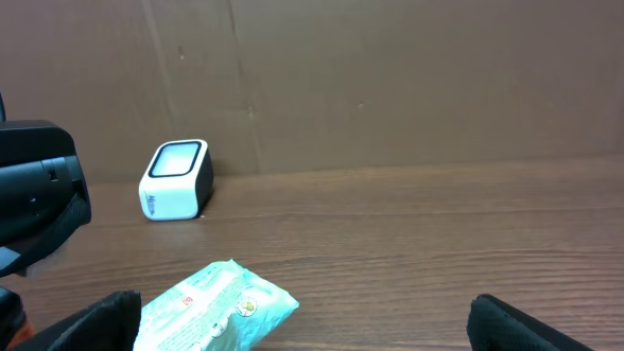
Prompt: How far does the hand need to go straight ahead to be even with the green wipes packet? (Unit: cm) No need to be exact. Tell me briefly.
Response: It's 8cm.

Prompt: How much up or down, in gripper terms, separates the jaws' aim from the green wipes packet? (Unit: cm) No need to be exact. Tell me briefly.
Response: Jog 8cm down.

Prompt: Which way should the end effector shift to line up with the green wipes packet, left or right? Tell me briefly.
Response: Easy: left.

